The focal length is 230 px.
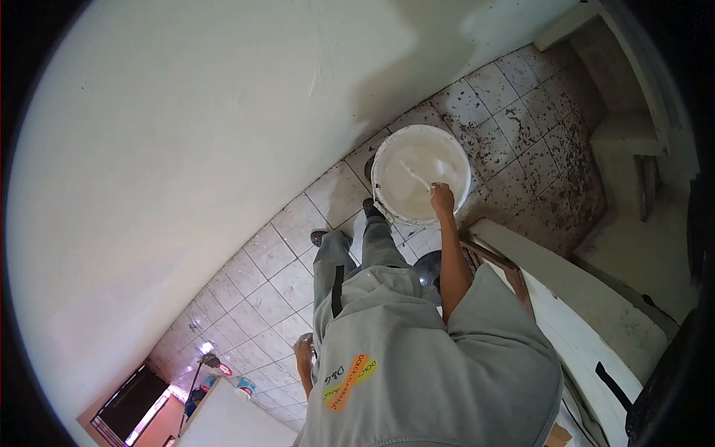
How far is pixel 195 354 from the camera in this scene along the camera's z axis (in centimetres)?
207.9

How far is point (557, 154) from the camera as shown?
101.6 centimetres

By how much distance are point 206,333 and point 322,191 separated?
1950mm

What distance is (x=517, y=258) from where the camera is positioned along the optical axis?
0.733 m

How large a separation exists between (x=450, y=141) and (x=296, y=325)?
1.578 metres

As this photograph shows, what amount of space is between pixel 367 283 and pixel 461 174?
17.20 inches

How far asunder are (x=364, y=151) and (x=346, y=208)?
0.343 meters

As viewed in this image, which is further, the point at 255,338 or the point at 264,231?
the point at 255,338

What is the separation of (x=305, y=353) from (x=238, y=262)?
1.208m

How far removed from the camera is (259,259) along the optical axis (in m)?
1.478

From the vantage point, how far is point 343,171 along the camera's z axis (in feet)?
4.143

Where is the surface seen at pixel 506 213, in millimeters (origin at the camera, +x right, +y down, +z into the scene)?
(950, -120, 1234)

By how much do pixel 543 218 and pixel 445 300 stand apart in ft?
4.470

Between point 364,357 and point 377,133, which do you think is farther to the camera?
point 377,133

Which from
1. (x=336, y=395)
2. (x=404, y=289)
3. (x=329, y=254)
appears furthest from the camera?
(x=329, y=254)

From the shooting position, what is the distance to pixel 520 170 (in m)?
1.140

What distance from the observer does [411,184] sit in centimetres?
75.7

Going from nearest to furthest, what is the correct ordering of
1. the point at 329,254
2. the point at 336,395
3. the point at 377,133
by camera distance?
the point at 336,395 < the point at 329,254 < the point at 377,133

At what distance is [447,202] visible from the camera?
519mm

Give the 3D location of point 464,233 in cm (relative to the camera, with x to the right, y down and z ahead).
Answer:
(65.1, 1.0, 128.9)

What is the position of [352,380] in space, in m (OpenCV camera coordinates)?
(-0.006, 0.182, 0.238)

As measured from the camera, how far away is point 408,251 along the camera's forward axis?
1.345m

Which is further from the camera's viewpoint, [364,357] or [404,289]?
[404,289]
